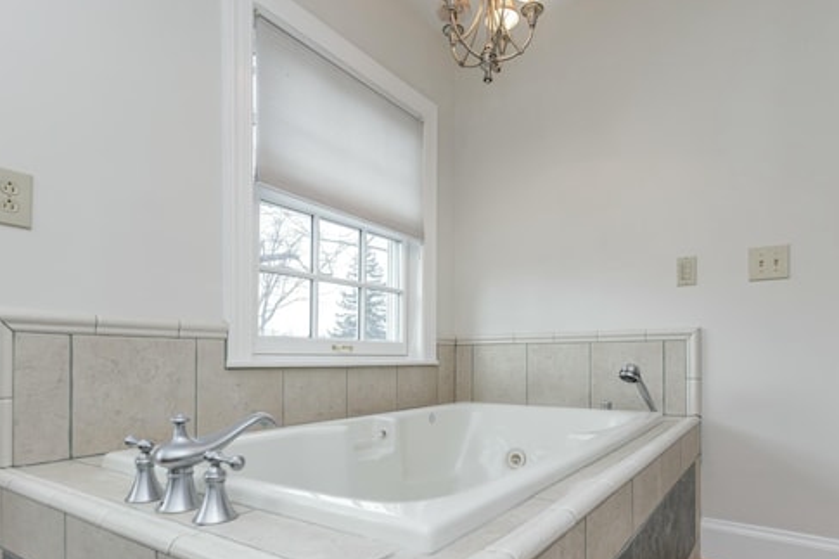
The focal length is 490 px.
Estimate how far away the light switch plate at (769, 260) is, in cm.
174.6
